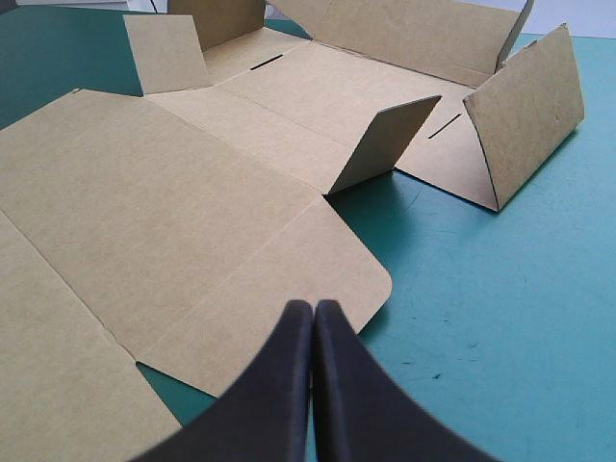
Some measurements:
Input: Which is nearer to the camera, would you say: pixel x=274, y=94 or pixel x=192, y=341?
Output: pixel x=192, y=341
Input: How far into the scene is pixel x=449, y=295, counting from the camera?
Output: about 33.2 cm
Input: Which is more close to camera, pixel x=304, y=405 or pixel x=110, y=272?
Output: pixel x=304, y=405
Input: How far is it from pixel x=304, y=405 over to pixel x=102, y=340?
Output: about 28.2 cm
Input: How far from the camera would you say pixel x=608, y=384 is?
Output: about 27.8 cm
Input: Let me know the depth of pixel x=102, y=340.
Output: about 31.9 cm
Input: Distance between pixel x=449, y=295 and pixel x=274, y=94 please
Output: about 34.2 cm
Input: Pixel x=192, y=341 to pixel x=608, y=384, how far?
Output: about 25.3 cm
